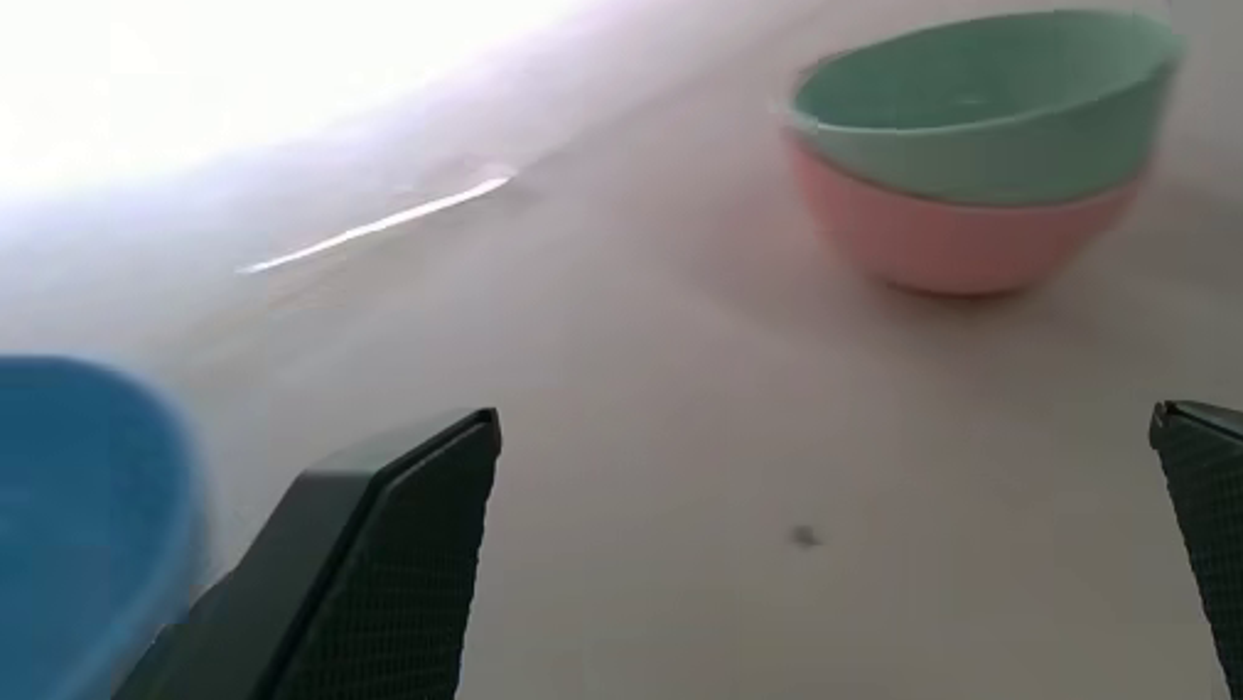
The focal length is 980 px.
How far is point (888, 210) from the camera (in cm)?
31.0
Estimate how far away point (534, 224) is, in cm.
37.8
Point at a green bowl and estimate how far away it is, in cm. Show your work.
Location: (998, 128)
Edge pixels: (789, 122), (1165, 100)
Size in the image = sqrt((1165 - 789)^2 + (122 - 100)^2) = 377 px
Actual size: about 11.3 cm
Distance = focal length * actual size / size in the image = 980 * 11.3 / 377 = 29.4 cm
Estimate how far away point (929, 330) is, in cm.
32.0
